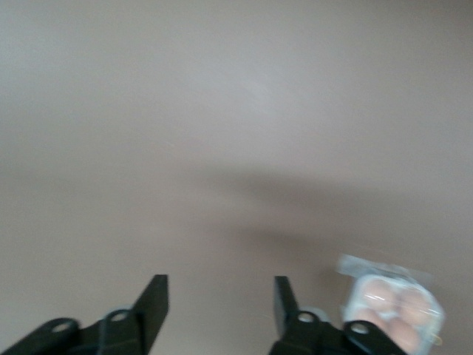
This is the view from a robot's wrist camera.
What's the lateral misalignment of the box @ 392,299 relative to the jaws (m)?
0.224 m to the right
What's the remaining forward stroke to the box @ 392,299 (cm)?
22.3 cm
